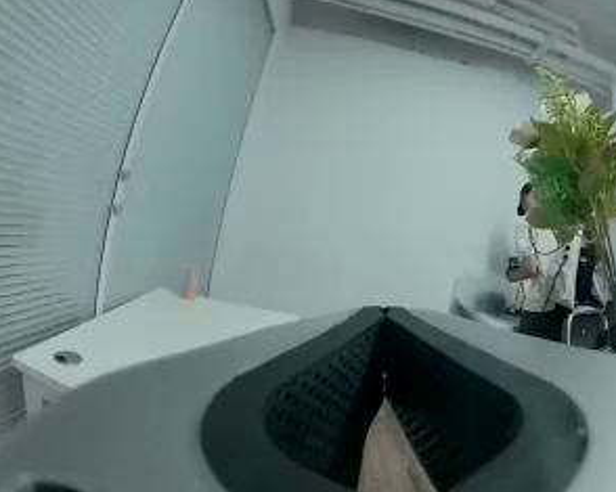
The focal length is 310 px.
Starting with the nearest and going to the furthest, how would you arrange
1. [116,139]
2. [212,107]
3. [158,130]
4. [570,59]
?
1. [116,139]
2. [158,130]
3. [212,107]
4. [570,59]

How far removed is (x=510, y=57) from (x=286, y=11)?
2.062 meters

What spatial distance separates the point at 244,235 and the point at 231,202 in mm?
238

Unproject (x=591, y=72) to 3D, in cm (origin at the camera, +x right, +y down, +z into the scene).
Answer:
(238.7, -134.7, 170.6)

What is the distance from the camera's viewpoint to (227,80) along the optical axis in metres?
1.552

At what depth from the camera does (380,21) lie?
7.018ft

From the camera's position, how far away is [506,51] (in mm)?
1838

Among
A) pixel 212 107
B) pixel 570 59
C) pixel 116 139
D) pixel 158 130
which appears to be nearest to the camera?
pixel 116 139

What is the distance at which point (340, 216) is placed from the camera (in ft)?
7.202

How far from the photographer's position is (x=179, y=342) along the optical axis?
96.4cm

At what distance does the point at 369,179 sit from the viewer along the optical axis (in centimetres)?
218.3

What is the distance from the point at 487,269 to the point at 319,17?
247.2 cm

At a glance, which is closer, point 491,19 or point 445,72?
point 491,19

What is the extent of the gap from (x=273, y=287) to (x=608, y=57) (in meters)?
3.477

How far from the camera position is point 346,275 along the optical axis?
7.329ft

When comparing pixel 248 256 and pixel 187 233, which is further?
pixel 248 256

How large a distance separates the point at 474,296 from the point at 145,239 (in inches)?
81.19

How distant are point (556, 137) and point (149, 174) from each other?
1224 millimetres

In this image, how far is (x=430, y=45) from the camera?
2.135m

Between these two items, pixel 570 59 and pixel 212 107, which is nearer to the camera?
pixel 212 107

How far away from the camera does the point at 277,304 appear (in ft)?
7.357

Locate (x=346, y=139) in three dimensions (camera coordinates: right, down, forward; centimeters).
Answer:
(26.3, -75.8, 216.4)

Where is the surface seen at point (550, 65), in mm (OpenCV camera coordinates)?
(1970, -1394, 1804)
